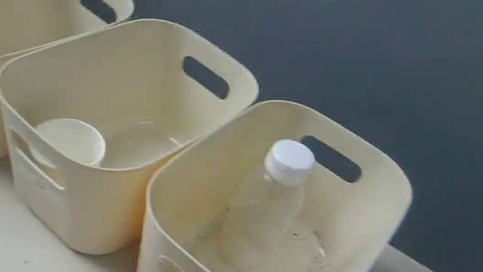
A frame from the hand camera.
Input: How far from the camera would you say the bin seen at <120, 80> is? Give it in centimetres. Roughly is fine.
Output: 55 centimetres.
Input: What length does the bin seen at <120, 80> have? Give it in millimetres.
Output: 284 millimetres.
